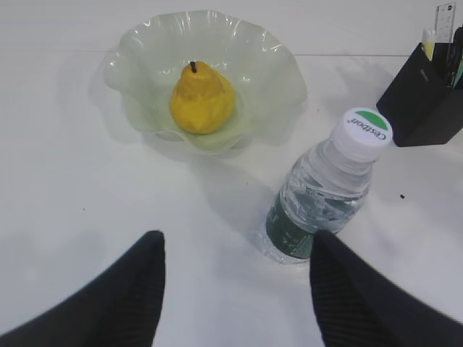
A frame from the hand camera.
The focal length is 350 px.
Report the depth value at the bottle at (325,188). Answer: 242 mm.
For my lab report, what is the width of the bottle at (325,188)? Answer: 55 mm.
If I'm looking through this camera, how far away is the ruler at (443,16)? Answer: 389 mm.
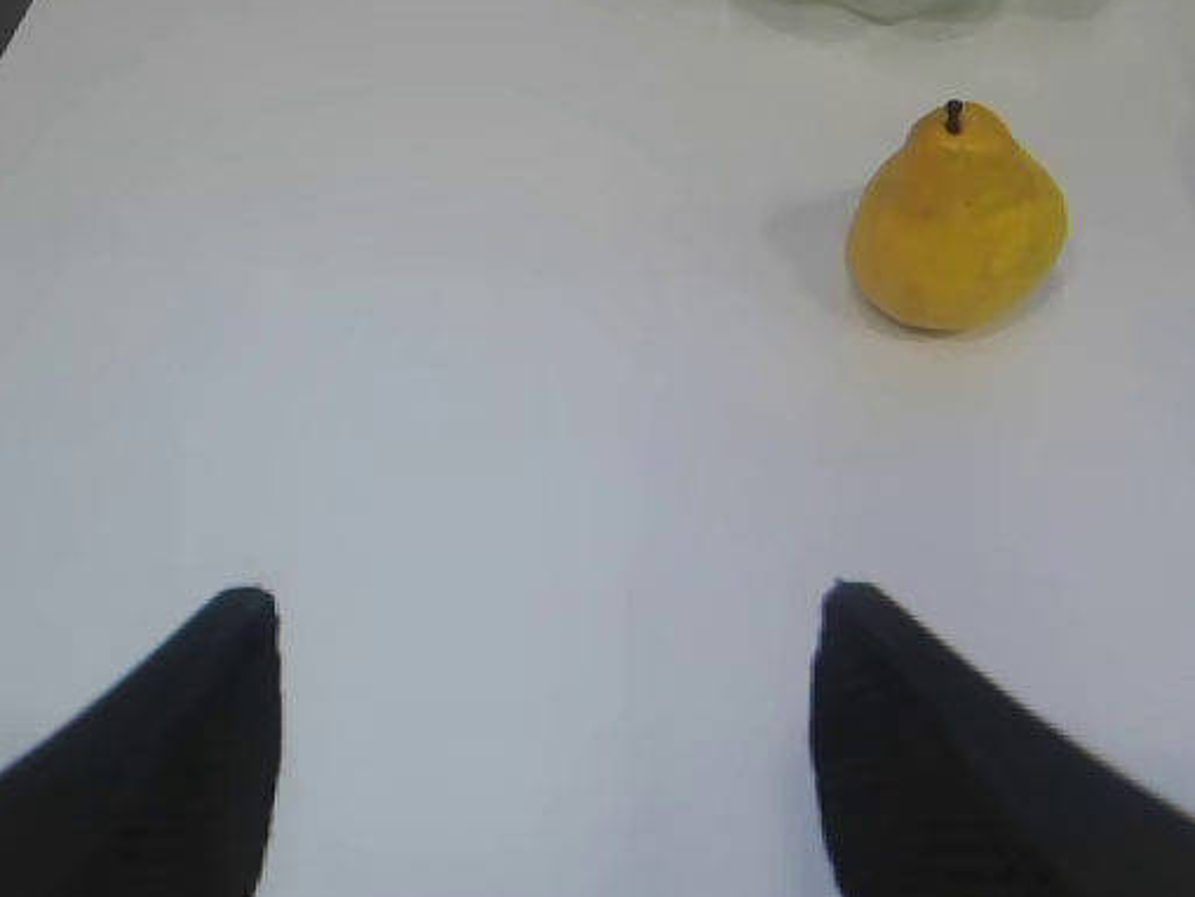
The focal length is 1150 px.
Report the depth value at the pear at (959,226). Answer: 383 mm.
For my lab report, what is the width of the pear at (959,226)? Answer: 72 mm.
